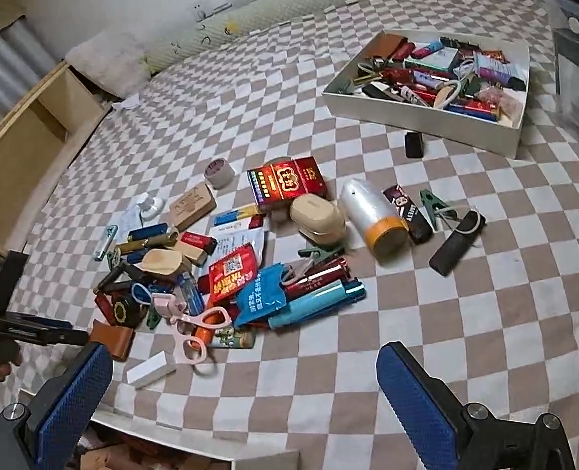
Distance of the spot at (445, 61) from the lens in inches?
about 17.4in
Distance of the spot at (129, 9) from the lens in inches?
about 37.2in
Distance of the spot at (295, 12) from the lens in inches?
about 34.6in
